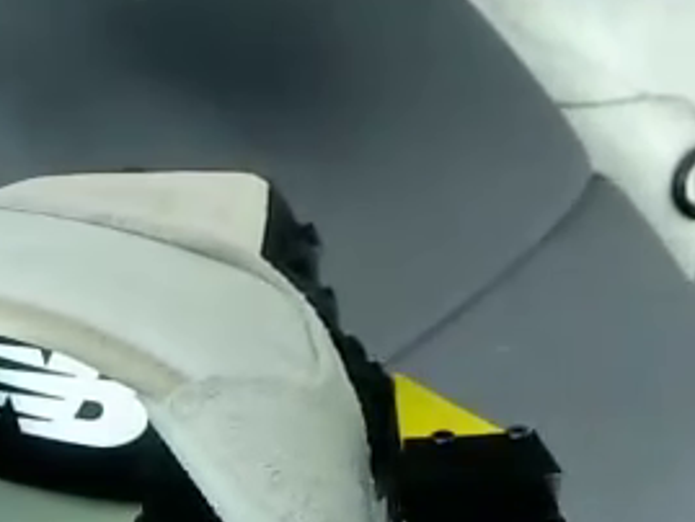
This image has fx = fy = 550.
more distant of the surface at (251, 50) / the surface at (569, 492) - The surface at (569, 492).
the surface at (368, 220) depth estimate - 0.368 meters.
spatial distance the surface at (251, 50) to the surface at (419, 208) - 0.151 meters.
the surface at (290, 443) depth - 0.077 meters.
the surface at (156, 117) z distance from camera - 0.345 meters.
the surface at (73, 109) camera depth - 0.345 meters.
